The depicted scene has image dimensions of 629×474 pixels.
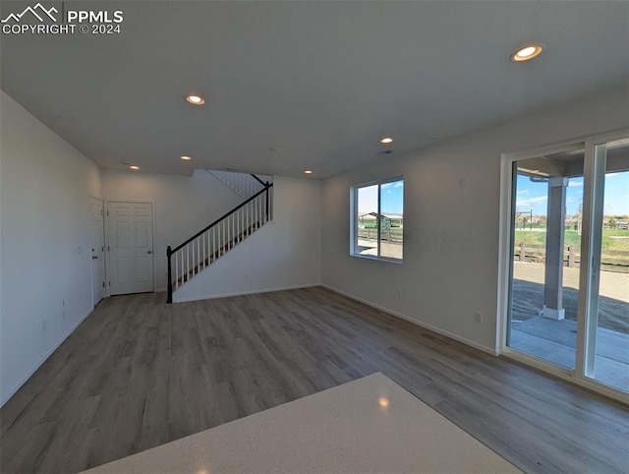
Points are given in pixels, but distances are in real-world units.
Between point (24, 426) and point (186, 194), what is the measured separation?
515 cm

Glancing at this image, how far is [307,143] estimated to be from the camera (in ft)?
12.5

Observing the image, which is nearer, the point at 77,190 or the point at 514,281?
the point at 514,281

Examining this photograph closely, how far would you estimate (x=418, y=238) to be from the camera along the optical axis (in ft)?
13.7

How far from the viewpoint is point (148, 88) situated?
2.30m

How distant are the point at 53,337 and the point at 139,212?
3351mm

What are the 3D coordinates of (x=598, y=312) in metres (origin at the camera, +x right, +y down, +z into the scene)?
(2.60, 0.69, 2.54)

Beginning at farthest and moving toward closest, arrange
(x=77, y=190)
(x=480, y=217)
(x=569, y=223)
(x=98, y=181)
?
(x=98, y=181), (x=77, y=190), (x=480, y=217), (x=569, y=223)

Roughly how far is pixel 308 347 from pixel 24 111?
3.82 m

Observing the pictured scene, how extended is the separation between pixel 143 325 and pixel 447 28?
4.87m

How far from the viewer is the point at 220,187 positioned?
273 inches

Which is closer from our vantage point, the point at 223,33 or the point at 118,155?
the point at 223,33

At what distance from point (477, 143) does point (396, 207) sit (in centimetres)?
161

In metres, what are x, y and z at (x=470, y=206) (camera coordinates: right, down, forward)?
(1.95, -0.39, 3.45)

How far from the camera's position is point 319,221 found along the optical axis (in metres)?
6.77

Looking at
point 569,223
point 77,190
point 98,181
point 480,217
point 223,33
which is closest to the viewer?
point 223,33

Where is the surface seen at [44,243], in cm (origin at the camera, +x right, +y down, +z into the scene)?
(-304, 7, 311)

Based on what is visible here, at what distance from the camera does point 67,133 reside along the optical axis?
3410mm

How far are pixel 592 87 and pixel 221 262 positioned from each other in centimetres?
576

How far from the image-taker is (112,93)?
2.38 m

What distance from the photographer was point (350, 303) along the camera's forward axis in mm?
5312

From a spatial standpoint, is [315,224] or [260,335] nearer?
[260,335]

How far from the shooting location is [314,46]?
1.77m
